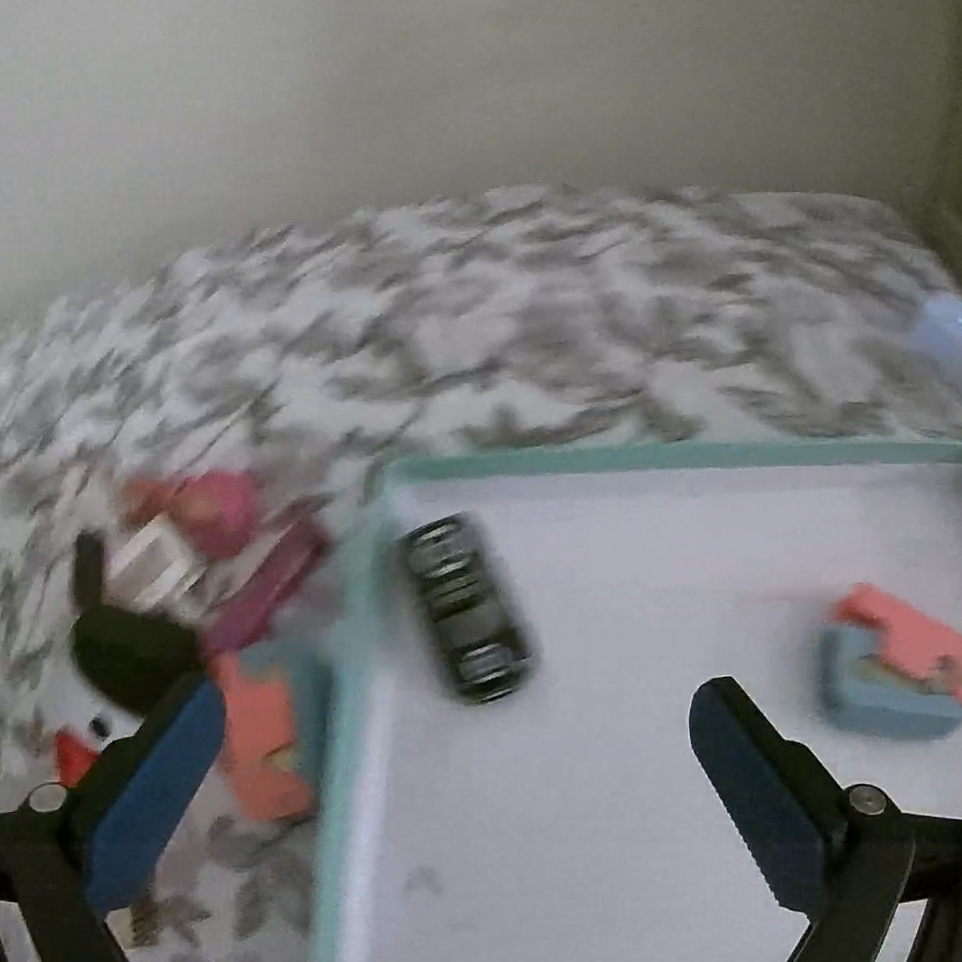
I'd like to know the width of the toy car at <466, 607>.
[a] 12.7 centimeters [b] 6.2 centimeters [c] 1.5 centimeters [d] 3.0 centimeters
d
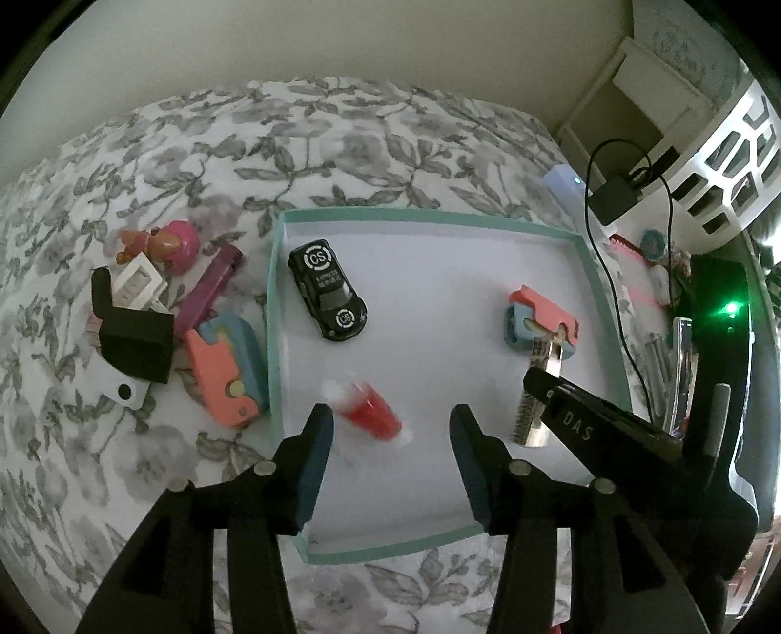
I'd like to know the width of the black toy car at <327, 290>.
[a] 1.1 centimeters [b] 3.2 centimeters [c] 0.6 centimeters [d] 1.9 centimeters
b
